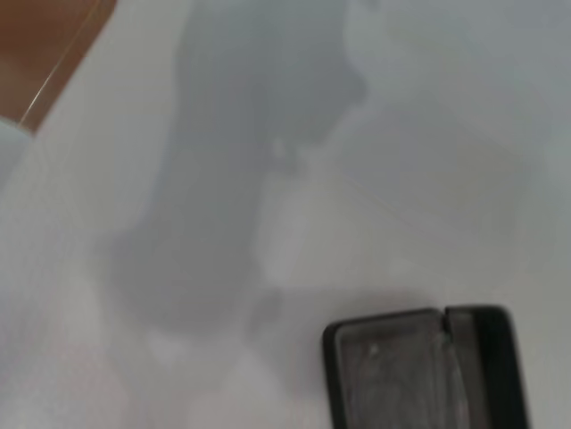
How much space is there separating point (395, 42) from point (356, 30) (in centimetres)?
2.8

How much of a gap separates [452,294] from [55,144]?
237 millimetres

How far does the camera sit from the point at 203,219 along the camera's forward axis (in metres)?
0.282

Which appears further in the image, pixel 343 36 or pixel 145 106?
pixel 343 36

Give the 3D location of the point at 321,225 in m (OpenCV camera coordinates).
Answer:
(0.017, 0.005, 0.307)

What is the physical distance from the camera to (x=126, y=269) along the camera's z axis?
26.5 centimetres

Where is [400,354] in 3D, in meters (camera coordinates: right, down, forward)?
(0.061, 0.077, 0.304)

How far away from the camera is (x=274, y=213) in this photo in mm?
297

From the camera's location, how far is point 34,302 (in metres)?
0.248

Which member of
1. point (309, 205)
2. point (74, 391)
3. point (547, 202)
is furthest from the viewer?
point (547, 202)

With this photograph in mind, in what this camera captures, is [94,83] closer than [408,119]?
Yes

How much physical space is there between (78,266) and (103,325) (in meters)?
0.030

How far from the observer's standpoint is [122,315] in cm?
26.1

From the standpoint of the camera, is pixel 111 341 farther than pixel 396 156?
No

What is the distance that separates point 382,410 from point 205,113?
0.612 ft

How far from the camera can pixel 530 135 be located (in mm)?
374

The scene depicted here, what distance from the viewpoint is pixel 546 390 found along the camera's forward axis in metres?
0.345

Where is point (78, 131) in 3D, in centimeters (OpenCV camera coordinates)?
(-10.4, -4.1, 26.6)

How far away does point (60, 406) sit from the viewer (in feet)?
0.804

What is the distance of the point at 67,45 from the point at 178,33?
5.7cm

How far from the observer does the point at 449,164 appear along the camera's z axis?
346 mm

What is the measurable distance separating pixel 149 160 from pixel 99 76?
0.048 meters

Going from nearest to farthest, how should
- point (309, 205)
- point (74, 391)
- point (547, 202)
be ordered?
point (74, 391)
point (309, 205)
point (547, 202)
